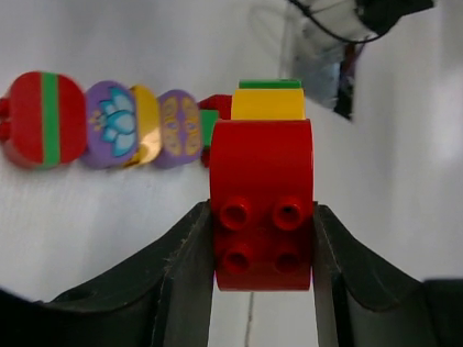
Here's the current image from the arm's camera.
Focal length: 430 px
Taking its longest dimension, the red brick @ column 261, row 199 measures about 2.2 inches.
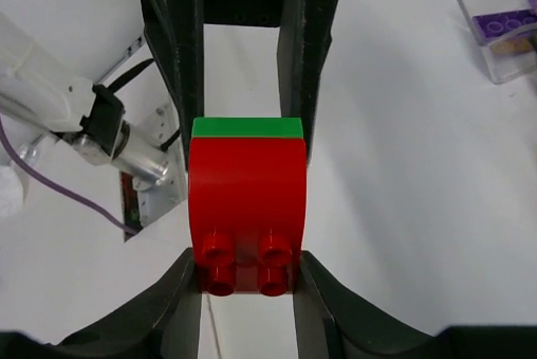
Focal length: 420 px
Taking its longest dimension, the red lego @ column 246, row 205 measures about 2.1 inches.
